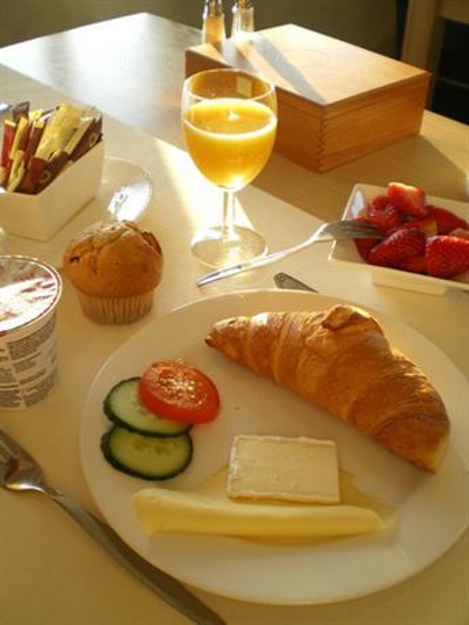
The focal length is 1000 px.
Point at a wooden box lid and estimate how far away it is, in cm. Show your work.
Position in the image: (311, 68)
Opposite edges: (189, 49), (426, 82)
Span in pixels = sqrt((426 - 189)^2 + (82 - 49)^2) = 239 px
Physical span: about 19.8 cm
Depth = focal length * physical span / span in pixels = 1000 * 19.8 / 239 = 82.8 cm
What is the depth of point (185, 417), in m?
0.54
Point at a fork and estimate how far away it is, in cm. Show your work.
Position in the image: (314, 238)
Opposite edges: (196, 281), (374, 226)
Span in pixels = sqrt((374 - 196)^2 + (281 - 226)^2) = 186 px
Physical span: about 12.3 cm
Depth = focal length * physical span / span in pixels = 1000 * 12.3 / 186 = 66.1 cm
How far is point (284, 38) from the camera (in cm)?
88.6
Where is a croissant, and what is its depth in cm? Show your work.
Position in the image: (344, 375)
Opposite edges: (219, 321), (447, 432)
Span in pixels = sqrt((447 - 219)^2 + (432 - 321)^2) = 254 px
Physical span: about 14.0 cm
Depth = focal length * physical span / span in pixels = 1000 * 14.0 / 254 = 55.1 cm
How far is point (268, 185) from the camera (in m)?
0.78
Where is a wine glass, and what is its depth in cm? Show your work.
Position in the image: (229, 151)
Opposite edges: (226, 264), (229, 69)
Span in pixels = sqrt((229 - 226)^2 + (264 - 69)^2) = 195 px
Physical span: about 12.9 cm
Depth = focal length * physical span / span in pixels = 1000 * 12.9 / 195 = 66.2 cm
